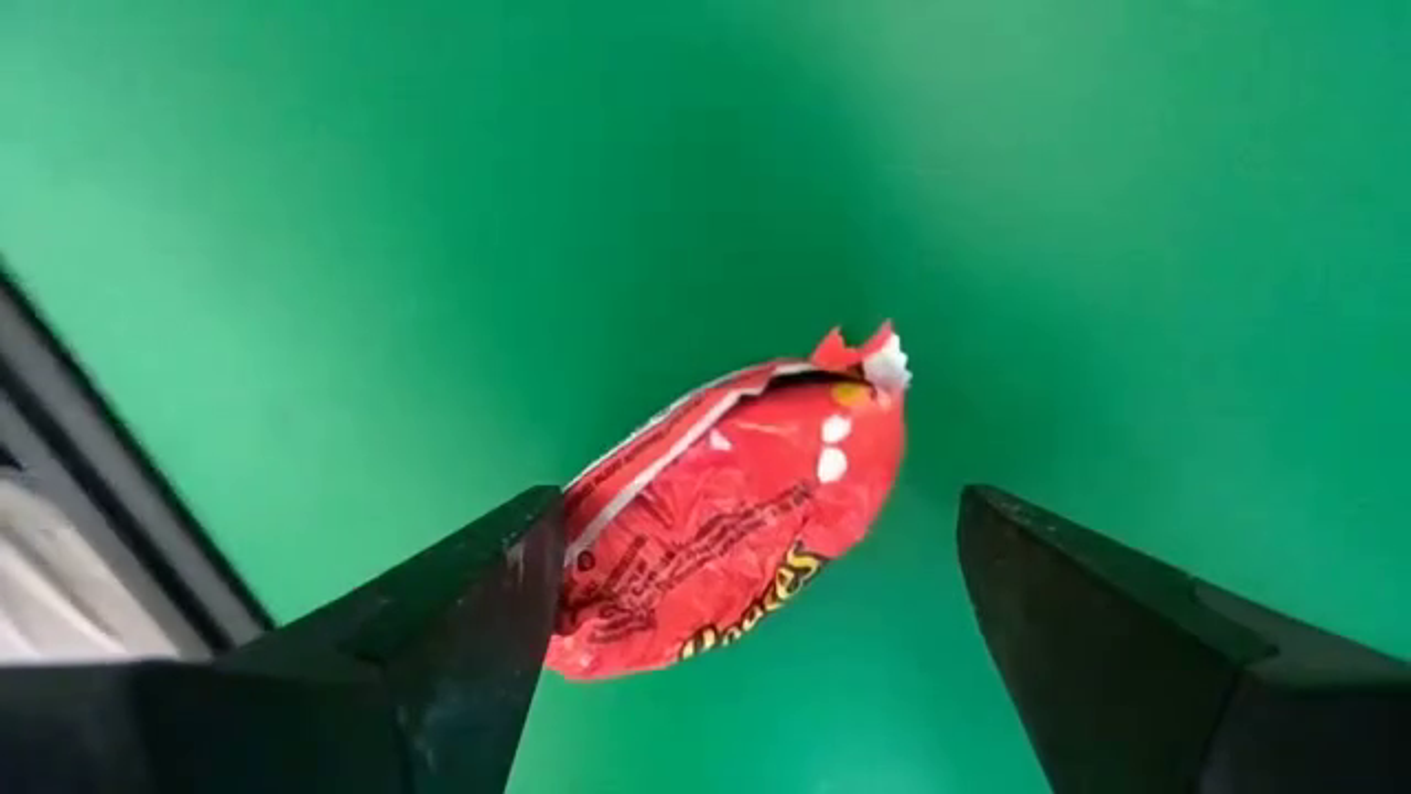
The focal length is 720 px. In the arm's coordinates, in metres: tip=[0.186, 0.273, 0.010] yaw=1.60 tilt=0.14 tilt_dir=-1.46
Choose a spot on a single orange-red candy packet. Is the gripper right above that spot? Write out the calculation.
Single orange-red candy packet: pixel (728, 530)
Where the gripper would land: (772, 515)
Offset right in the picture ≈ -0.006 m
Offset up in the picture ≈ 0.001 m
Picture right, in the arm's axes = (cos(yaw), sin(yaw)) = (cos(1.60), sin(1.60)) = (-0.029, 1.000)
Picture up, in the arm's axes = (-sin(yaw), cos(yaw)) = (-1.000, -0.029)
Move = offset right · picture right + offset up · picture up = -0.006 · (-0.029, 1.000) + 0.001 · (-1.000, -0.029) = (-0.001, -0.006) m
Goal = tip + move = (0.186, 0.273) + (-0.001, -0.006) = (0.185, 0.267) m
Length of the move = √((-0.001)² + (-0.006)²) = 0.006 m
Lined up (within 0.02 m)? 0.006 < 0.02, so yes
